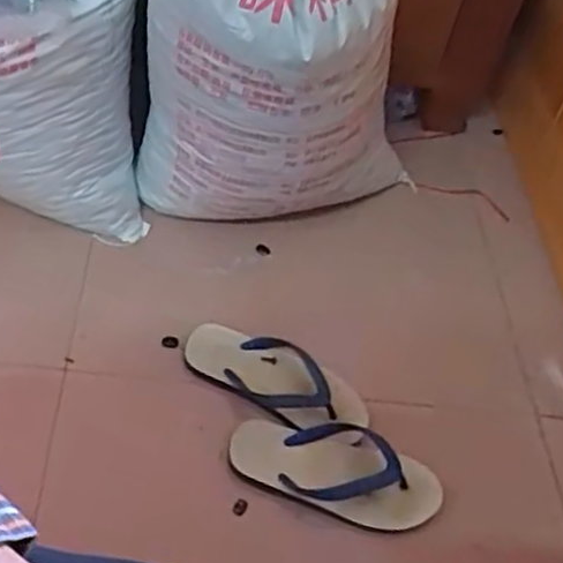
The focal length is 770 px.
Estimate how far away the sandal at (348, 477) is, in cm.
88.1
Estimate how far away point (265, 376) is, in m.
0.95
